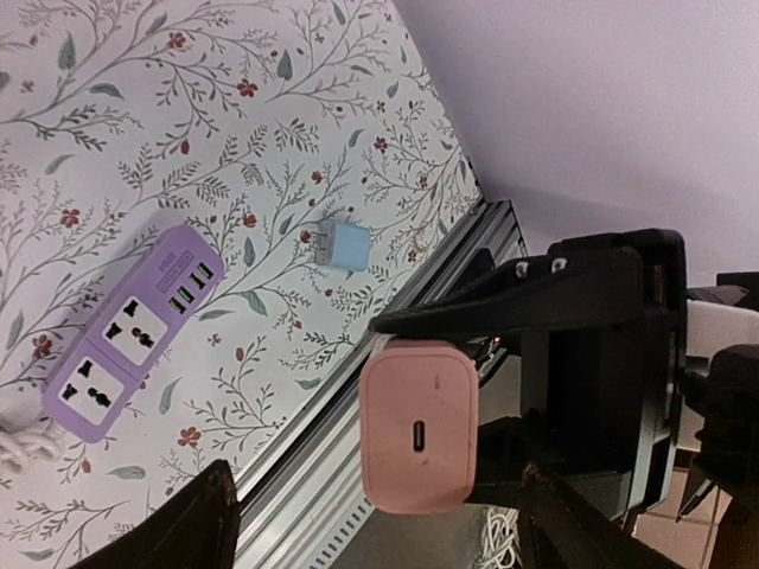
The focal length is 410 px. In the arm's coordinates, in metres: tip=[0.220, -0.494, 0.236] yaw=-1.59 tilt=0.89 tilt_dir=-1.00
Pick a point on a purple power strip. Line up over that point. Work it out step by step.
Purple power strip: pixel (96, 378)
Spot straight below the gripper: (377, 488)
Error right in the picture: about -0.042 m
Error up in the picture: about -0.009 m, ignoring height (the point only appears above the landing spot because of the viewpoint)
Picture right, in the arm's axes = (cos(yaw), sin(yaw)) = (cos(-1.59), sin(-1.59)) = (-0.019, -1.000)
Picture up, in the arm's axes = (-sin(yaw), cos(yaw)) = (1.000, -0.019)
Move = error right * picture right + error up * picture up = -0.042 * (-0.019, -1.000) + (-0.009) * (1.000, -0.019) = (-0.008, 0.042) m
Goal = tip + move = (0.220, -0.494) + (-0.008, 0.042) = (0.212, -0.452) m
Distance to move = sqrt((-0.008)^2 + 0.042^2) = 0.043 m
Lined up before the move (within 0.02 m)? 0.043 >= 0.02, so no
